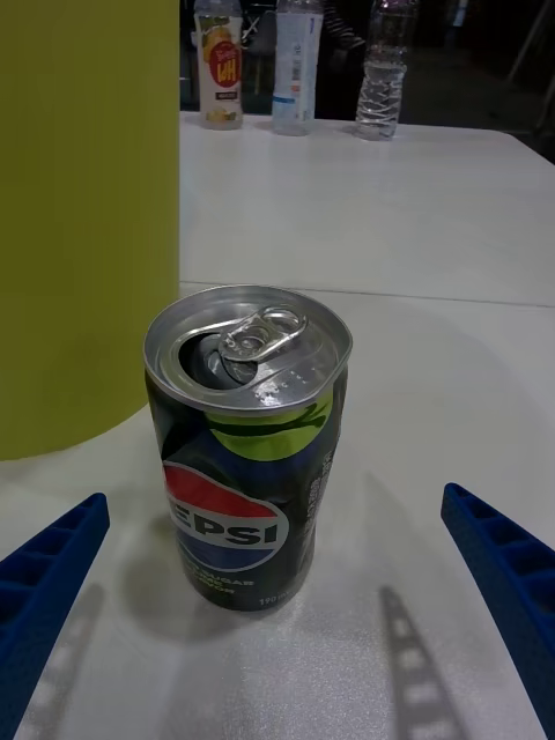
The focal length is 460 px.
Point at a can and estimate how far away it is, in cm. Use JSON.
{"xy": [246, 451], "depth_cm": 10.3}
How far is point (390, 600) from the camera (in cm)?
16.7
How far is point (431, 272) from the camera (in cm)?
36.7
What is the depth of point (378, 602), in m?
0.166
